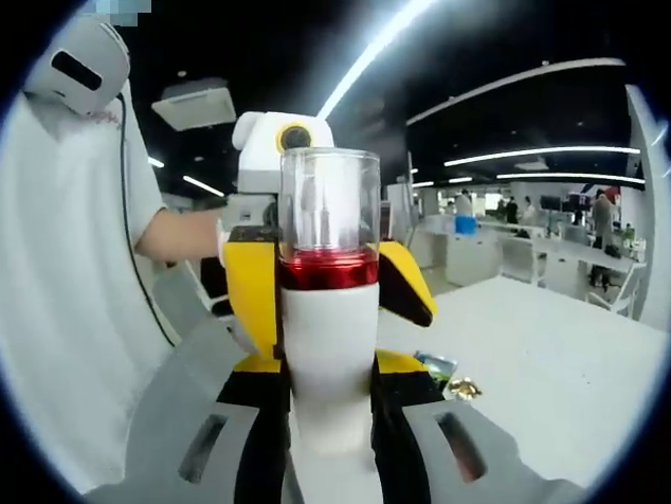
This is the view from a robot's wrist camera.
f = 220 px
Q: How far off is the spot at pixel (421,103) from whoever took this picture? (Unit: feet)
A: 8.7 ft
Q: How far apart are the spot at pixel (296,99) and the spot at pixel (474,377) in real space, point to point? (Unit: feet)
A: 10.7 ft
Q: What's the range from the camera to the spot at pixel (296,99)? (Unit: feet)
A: 8.2 ft
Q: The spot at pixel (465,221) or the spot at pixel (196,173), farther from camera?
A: the spot at pixel (196,173)
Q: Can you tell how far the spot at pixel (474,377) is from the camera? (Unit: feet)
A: 1.2 ft
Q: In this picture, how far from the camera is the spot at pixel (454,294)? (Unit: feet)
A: 2.8 ft
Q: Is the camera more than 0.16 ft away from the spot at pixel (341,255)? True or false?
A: true
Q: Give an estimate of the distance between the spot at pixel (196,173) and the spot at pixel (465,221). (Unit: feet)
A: 18.3 ft
